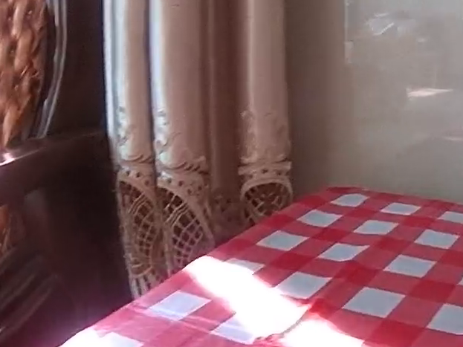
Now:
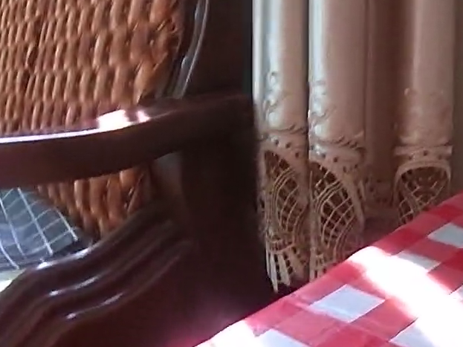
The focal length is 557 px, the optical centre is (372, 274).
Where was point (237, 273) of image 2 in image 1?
[104, 302]
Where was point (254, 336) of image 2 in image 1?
[97, 339]
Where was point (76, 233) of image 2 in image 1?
out of view
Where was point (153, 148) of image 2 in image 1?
[21, 186]
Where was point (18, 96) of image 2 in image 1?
out of view
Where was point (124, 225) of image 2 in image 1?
[0, 263]
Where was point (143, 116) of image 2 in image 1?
[11, 157]
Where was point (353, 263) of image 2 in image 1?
[187, 272]
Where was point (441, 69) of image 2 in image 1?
[275, 91]
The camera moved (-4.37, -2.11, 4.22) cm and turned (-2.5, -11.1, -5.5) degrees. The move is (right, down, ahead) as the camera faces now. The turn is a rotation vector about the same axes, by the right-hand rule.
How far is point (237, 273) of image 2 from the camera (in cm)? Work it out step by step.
Same point in image 1: (104, 302)
Lens distortion: too large to triangulate
Estimated depth ≈ 68.0 cm
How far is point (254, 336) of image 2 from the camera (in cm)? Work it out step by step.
Same point in image 1: (97, 339)
Lens distortion: too large to triangulate
Estimated depth ≈ 29.2 cm
